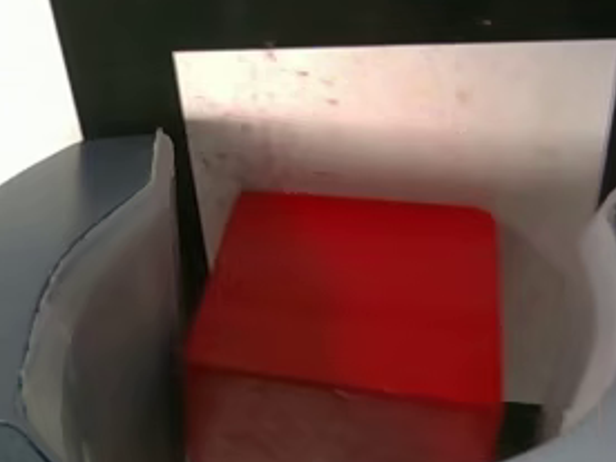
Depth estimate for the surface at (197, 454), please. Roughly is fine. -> 12 centimeters.
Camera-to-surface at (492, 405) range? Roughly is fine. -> 11 centimeters.
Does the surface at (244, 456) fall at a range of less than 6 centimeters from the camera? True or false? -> False.
